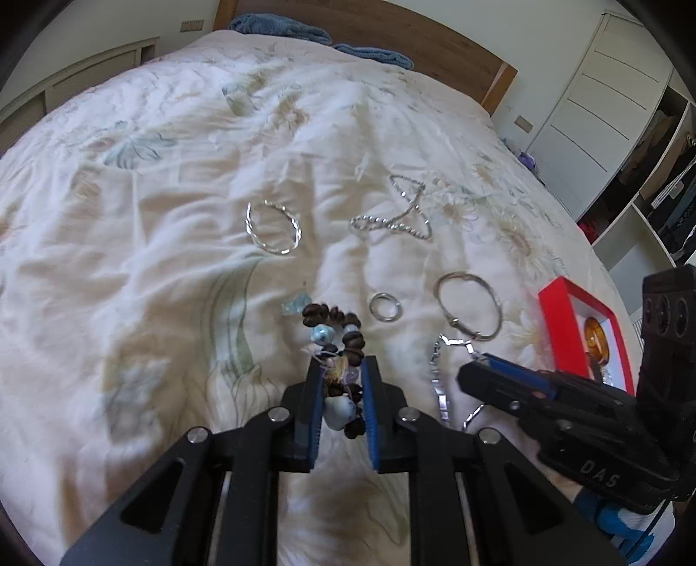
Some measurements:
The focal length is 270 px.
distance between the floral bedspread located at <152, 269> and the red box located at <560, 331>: 33.4 cm
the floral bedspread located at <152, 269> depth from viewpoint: 11.6 cm
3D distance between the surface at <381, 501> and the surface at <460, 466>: 6.9 cm
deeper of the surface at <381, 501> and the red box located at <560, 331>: the red box located at <560, 331>
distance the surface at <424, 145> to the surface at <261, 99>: 28.2 cm
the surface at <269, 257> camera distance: 15.4 cm
